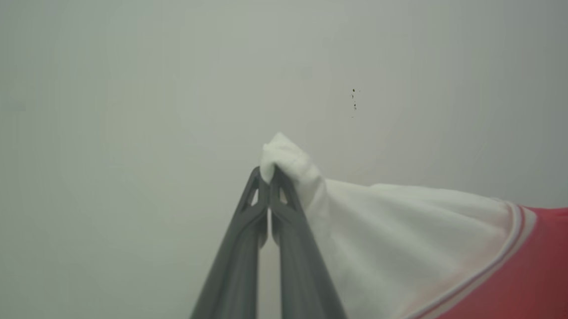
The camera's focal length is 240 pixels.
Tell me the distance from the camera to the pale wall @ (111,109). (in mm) 328 millimetres.
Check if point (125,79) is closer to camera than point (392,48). Yes.
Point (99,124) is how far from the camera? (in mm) 324 millimetres.
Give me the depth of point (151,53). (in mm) 341 millimetres.
